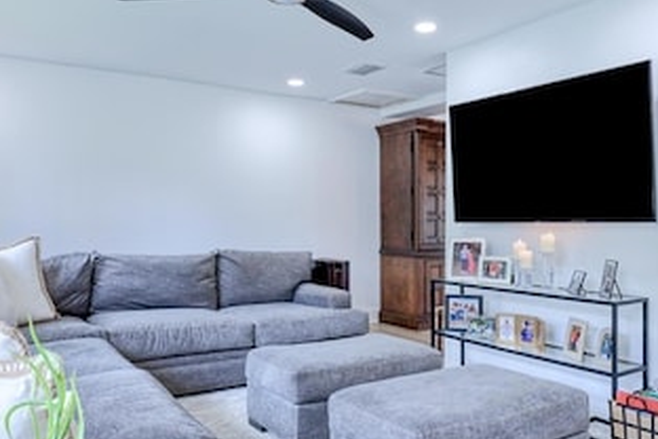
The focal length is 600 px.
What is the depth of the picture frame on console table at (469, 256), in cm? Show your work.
Edge pixels: (467, 238), (467, 278)
True size ≈ 29.0 cm
Size in pixels = 278 − 238 = 40 px
Depth = focal length × true size / size in pixels = 600 × 29.0 / 40 = 435.0 cm
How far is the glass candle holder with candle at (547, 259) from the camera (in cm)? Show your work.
Edge pixels: (548, 231), (547, 287)
True size ≈ 36.5 cm
Size in pixels = √((548 − 547)² + (287 − 231)²) = 56 px
Depth = focal length × true size / size in pixels = 600 × 36.5 / 56 = 391.1 cm
